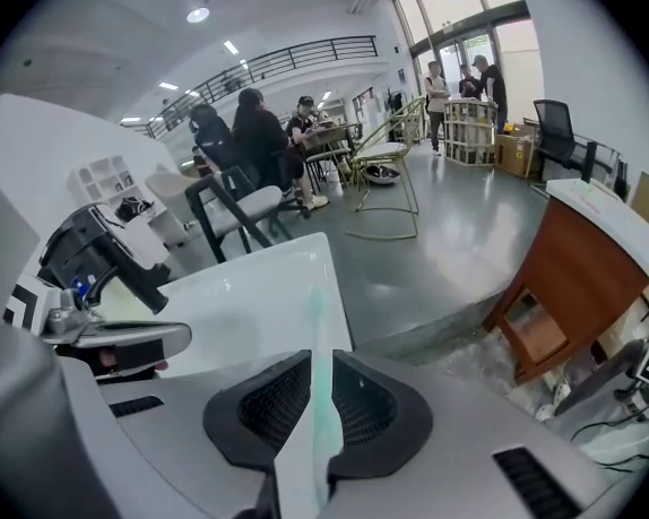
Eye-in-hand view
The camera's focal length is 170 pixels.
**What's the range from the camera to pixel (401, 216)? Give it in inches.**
45.7 inches, roughly.

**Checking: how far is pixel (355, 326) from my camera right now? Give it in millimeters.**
Roughly 632 millimeters from the viewpoint.

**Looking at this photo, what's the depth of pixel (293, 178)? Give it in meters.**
Pixel (293, 178) sits about 1.316 meters away.

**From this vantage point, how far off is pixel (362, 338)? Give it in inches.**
Somewhere near 23.1 inches.

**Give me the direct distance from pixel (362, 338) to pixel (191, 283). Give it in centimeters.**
56.1 centimeters or so.

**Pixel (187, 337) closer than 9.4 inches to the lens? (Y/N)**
Y

